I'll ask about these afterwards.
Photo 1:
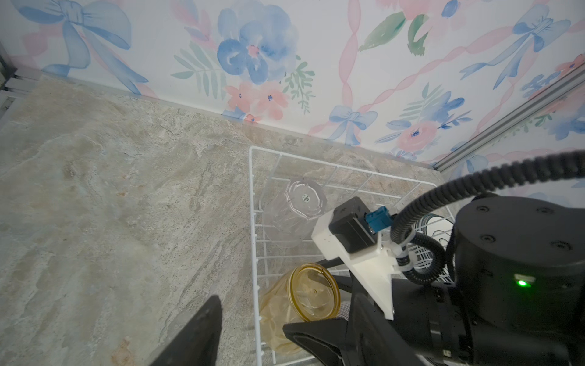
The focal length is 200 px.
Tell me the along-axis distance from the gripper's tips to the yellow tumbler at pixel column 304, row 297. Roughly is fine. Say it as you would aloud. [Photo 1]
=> Nine centimetres
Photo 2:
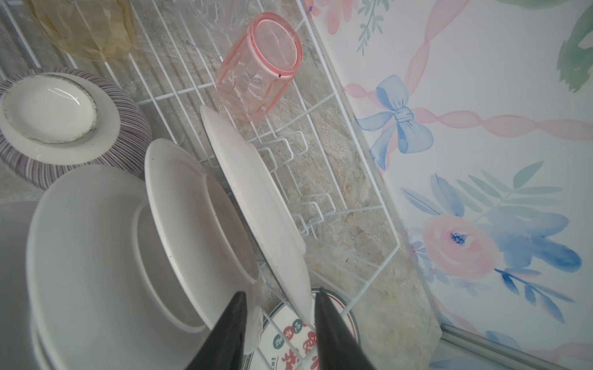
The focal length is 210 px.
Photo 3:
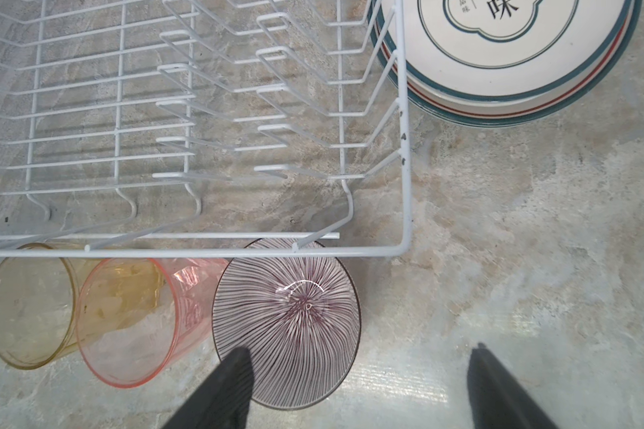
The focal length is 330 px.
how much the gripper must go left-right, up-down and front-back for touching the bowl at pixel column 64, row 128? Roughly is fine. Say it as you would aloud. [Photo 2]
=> Sixteen centimetres to the left / five centimetres up / ten centimetres forward
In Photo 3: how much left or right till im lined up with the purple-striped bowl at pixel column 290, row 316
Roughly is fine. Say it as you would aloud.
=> Six centimetres to the left
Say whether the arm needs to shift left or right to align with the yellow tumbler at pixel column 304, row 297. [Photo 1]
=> Right
